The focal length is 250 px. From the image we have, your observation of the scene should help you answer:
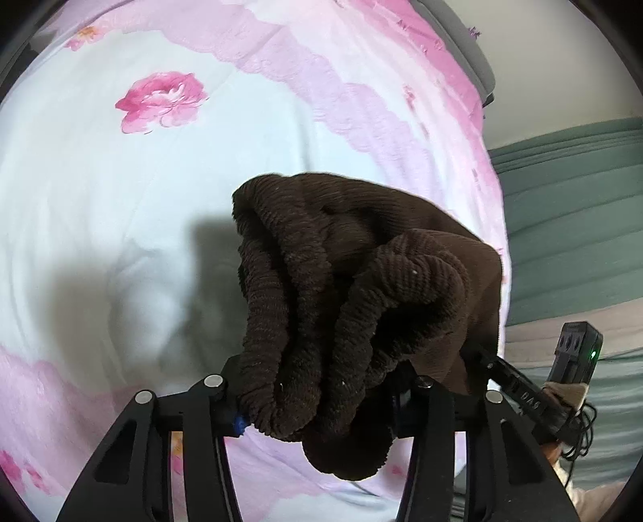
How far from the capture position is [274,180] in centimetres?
8.4

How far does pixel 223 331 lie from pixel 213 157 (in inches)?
4.56

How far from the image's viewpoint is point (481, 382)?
18.7 cm

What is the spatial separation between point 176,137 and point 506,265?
3.064 ft

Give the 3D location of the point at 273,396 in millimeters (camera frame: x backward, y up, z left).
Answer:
(-72, -40, 15)

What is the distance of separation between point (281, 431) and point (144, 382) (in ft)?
0.358

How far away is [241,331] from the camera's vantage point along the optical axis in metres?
0.156

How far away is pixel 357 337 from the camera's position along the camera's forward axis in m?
0.071

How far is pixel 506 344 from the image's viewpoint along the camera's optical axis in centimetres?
124.5

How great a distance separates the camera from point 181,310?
0.132 meters

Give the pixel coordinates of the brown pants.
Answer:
(361, 281)

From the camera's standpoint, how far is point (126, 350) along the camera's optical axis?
10.9cm

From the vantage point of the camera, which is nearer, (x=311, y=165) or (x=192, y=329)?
(x=192, y=329)

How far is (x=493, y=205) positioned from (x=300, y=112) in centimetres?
80.4

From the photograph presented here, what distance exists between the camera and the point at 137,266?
4.47 inches

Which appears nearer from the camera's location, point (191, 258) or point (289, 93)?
point (191, 258)

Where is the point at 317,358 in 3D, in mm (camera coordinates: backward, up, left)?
(-76, -27, 0)

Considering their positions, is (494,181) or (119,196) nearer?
(119,196)
